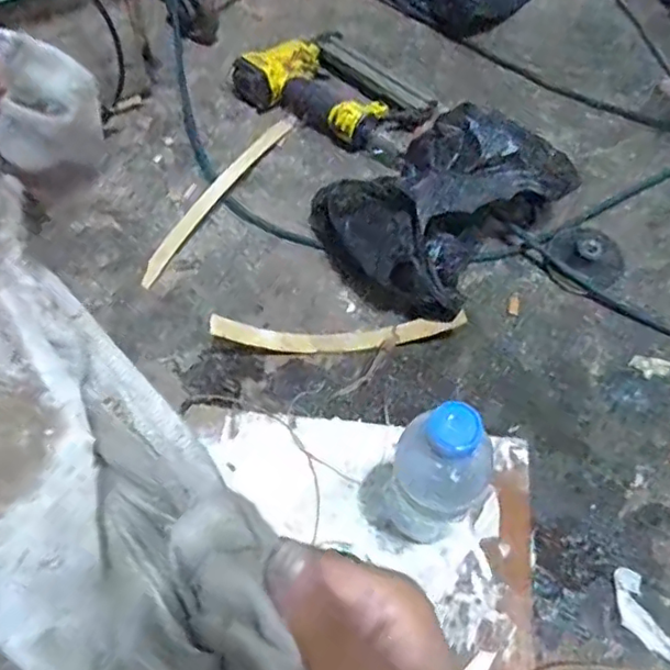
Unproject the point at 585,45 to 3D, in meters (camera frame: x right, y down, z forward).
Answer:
(0.376, -0.433, 0.935)

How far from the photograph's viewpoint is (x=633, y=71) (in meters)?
0.89

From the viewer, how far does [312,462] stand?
60.0 centimetres

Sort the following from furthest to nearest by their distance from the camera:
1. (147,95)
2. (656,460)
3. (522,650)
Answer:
(147,95) > (656,460) > (522,650)

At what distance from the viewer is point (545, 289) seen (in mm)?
697

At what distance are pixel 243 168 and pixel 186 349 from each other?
9.87 inches

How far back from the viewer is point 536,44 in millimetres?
937

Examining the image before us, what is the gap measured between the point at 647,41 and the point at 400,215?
59.1cm

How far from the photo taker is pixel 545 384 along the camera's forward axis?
644mm

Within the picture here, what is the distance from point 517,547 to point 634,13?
2.786 ft

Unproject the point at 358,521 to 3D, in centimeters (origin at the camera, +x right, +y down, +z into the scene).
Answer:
(2.2, 17.2, 57.6)

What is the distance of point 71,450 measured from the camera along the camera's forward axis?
0.18 m

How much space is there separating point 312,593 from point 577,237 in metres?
0.61

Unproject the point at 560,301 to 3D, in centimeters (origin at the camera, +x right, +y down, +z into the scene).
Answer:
(24.9, -3.7, 68.9)

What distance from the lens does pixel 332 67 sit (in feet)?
2.80

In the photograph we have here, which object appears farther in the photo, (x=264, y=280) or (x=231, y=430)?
(x=264, y=280)

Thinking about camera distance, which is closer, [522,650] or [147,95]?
[522,650]

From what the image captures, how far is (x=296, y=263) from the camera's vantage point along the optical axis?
72.3 centimetres

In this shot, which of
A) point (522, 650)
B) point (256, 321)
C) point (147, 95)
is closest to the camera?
point (522, 650)

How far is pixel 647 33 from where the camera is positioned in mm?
944

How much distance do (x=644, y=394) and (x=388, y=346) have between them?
0.26 metres

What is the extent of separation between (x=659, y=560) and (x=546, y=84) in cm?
65.8

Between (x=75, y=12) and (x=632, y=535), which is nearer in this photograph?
(x=632, y=535)
